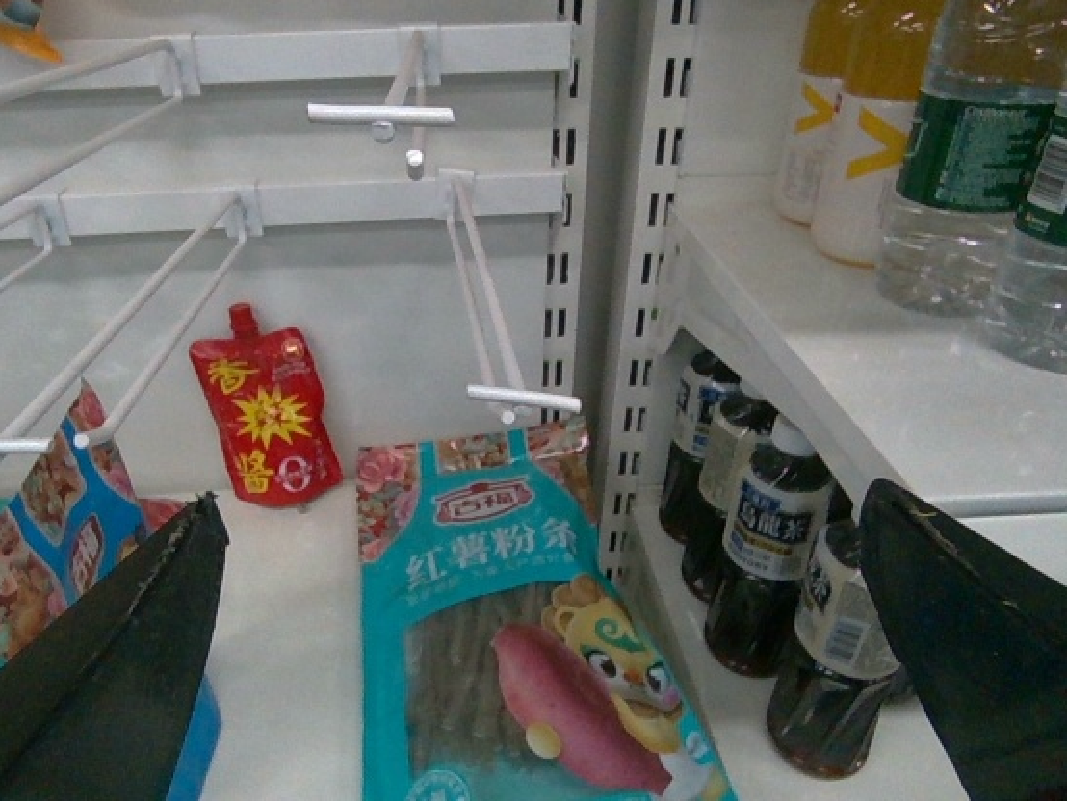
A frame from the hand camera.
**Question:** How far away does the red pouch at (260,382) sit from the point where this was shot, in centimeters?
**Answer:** 61.5

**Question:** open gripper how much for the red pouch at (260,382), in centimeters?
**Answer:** 9.0

